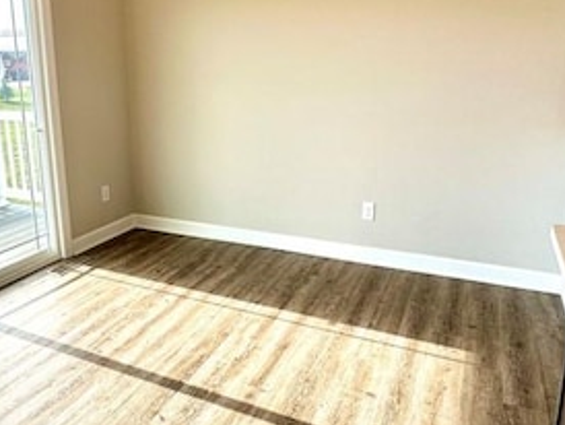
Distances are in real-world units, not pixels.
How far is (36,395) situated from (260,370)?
0.98m

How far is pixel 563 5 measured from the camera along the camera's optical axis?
2.95 metres

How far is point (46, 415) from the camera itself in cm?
205

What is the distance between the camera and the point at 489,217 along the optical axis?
3359 millimetres

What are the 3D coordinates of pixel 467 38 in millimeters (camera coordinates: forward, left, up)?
(3139, -1023, 1007)

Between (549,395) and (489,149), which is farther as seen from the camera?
(489,149)

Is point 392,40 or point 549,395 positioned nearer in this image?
point 549,395

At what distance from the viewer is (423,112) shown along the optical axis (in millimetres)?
3319

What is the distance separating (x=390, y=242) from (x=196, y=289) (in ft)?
4.30

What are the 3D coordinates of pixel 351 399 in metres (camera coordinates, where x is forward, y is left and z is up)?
(2.30, -0.26, -0.76)

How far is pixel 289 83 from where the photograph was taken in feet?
11.7

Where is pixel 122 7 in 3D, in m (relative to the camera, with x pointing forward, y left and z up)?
(3.77, 1.22, 1.55)

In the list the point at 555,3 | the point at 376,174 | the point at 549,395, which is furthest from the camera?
the point at 376,174

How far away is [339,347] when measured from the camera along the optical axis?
2.67 metres

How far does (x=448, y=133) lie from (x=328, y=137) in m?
0.73

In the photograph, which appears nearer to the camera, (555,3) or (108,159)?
(555,3)

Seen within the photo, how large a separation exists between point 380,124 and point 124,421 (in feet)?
7.52

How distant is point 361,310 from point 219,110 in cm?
172

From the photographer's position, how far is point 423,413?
2.24 metres

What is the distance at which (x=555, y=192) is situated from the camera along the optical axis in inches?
126

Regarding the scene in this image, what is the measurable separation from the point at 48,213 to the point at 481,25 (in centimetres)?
291

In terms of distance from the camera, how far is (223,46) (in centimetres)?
363

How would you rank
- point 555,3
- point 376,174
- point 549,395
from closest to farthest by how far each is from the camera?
point 549,395, point 555,3, point 376,174
